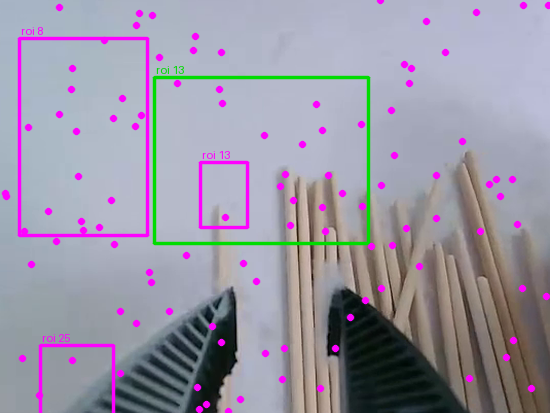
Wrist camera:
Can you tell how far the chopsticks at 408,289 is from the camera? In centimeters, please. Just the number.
22.0
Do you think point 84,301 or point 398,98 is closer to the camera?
point 84,301
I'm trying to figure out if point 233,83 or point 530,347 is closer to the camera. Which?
point 530,347
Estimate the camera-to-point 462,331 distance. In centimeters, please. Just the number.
21.2
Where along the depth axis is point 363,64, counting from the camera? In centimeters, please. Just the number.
27.5
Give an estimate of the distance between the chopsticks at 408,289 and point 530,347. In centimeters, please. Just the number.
5.8
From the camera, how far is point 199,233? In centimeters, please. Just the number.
23.9
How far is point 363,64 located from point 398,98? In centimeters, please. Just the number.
3.0
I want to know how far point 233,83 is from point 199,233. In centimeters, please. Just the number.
9.4
